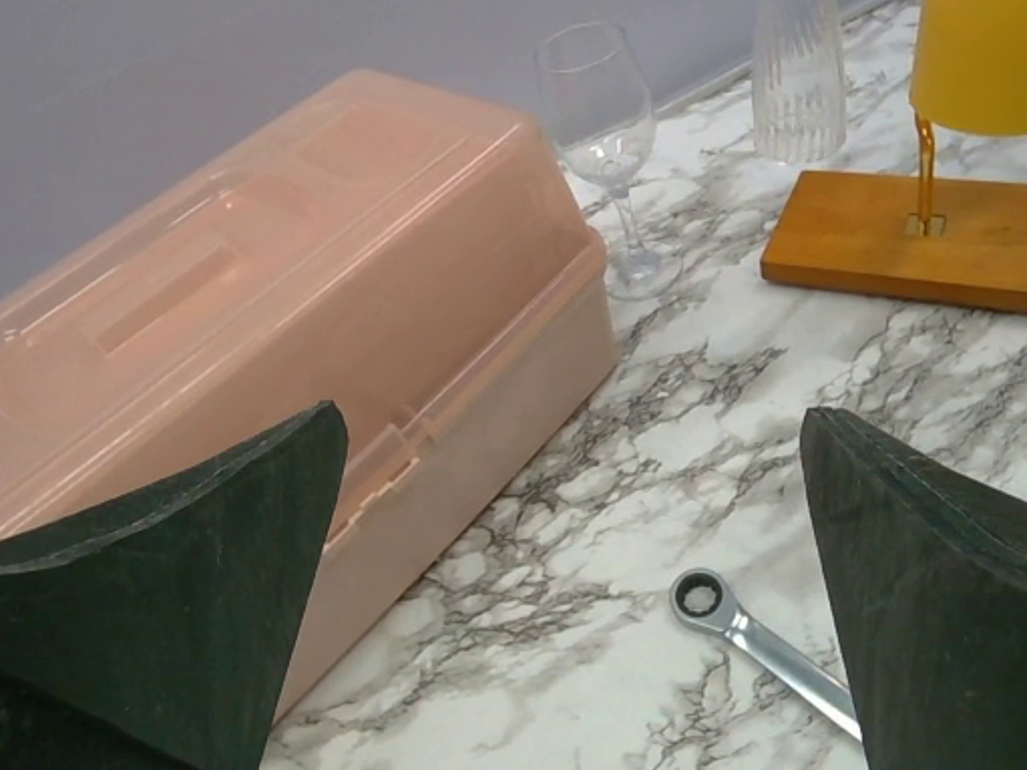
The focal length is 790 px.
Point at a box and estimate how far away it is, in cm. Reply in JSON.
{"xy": [388, 256], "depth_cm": 39.3}
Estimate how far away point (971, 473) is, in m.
0.452
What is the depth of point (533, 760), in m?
0.402
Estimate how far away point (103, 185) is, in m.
0.610
